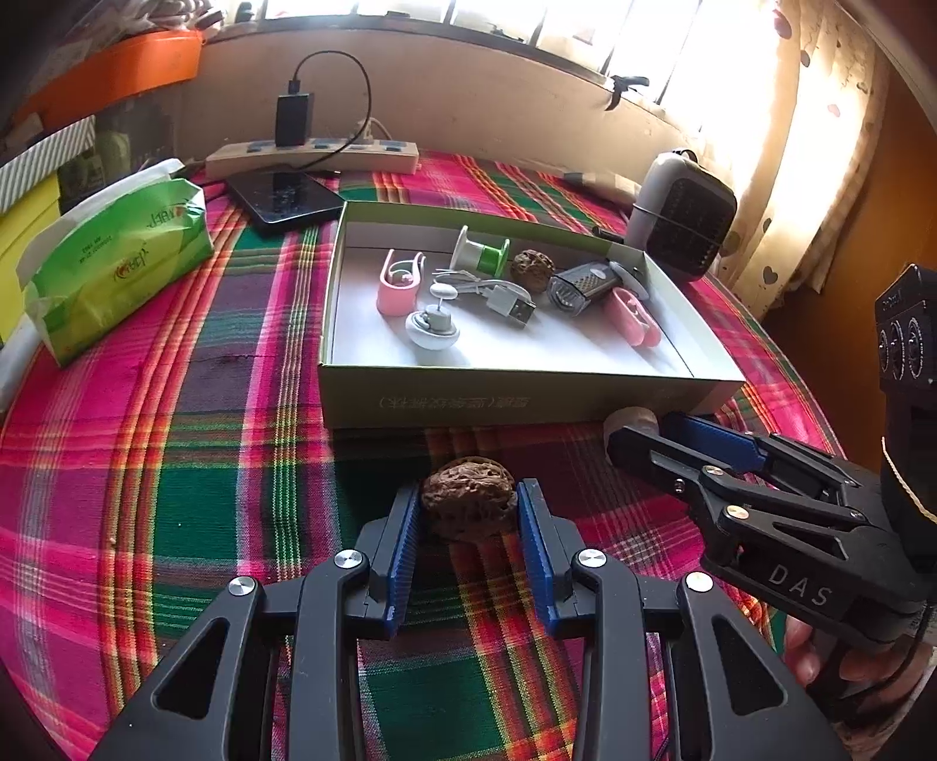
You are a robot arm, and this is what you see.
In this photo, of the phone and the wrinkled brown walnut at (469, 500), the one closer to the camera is the wrinkled brown walnut.
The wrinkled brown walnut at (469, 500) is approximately 2.9 cm in width.
